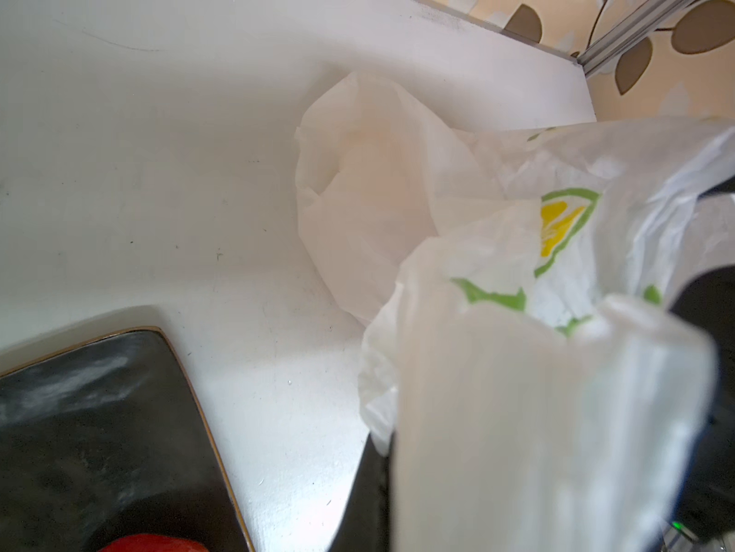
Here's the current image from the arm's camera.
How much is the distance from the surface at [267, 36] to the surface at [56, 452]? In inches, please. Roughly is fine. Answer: 14 inches or so.
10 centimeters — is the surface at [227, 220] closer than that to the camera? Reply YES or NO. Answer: NO
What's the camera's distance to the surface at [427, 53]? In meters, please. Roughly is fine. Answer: The surface at [427, 53] sits about 0.40 meters away.
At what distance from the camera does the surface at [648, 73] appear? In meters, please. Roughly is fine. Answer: Approximately 0.53 meters.
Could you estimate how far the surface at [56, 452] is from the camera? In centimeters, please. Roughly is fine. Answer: Maybe 19 centimeters.
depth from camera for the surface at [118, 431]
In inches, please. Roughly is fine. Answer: That's 8 inches.
